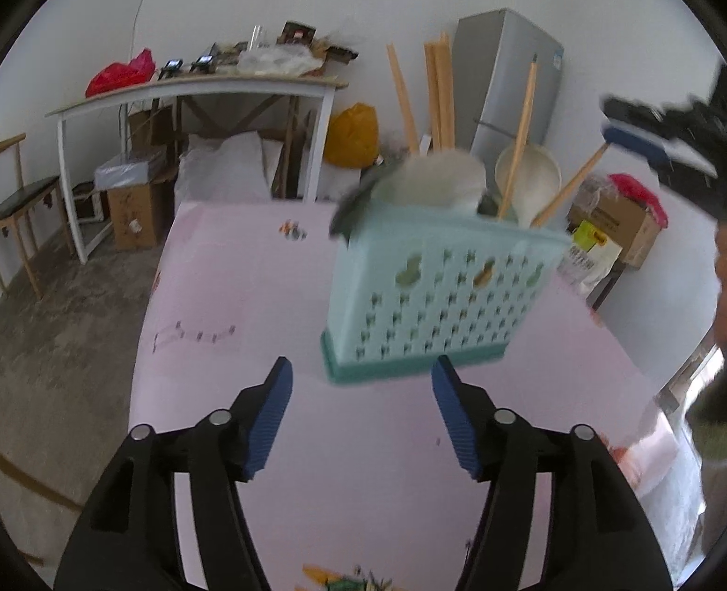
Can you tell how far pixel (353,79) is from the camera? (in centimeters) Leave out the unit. 158.2
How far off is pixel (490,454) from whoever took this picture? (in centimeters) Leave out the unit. 6.3
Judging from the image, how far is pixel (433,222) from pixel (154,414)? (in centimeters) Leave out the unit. 22.0
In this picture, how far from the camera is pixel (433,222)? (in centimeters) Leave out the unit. 14.3
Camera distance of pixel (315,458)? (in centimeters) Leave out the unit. 16.0
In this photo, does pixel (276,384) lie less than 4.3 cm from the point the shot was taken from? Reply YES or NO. NO
